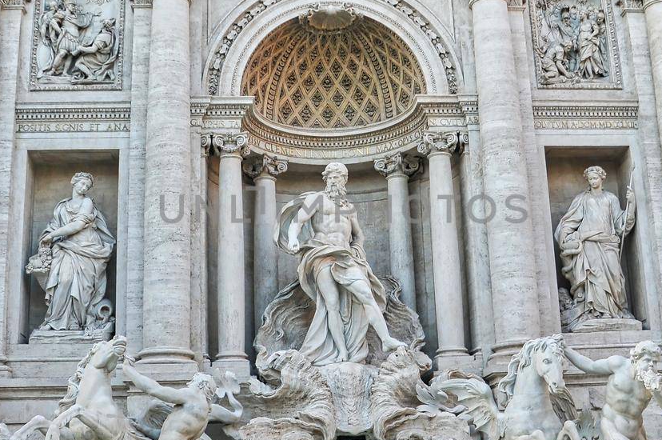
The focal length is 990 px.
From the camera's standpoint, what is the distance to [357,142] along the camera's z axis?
70.1 ft

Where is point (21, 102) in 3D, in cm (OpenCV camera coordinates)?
(-607, -230, 1954)

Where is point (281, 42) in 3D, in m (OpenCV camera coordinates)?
(-1.03, -3.73, 20.80)

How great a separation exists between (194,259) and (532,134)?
7119mm

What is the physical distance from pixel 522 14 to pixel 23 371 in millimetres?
12153

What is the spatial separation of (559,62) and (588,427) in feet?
25.4

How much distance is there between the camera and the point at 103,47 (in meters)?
20.1

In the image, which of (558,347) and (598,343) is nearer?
(558,347)

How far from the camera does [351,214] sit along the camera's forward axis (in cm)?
1870

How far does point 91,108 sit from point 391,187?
6305mm

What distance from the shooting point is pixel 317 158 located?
2138 cm

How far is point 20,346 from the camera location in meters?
18.4

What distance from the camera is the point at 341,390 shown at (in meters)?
17.2

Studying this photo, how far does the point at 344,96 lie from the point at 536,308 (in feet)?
21.2

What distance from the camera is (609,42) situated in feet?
68.4

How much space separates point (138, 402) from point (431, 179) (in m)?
7.16

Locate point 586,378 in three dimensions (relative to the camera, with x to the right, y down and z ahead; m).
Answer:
(4.75, 2.93, 18.45)

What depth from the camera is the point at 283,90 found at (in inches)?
842

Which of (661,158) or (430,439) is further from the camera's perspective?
(661,158)

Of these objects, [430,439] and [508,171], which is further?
[508,171]

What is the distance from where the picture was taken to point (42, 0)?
2031 cm
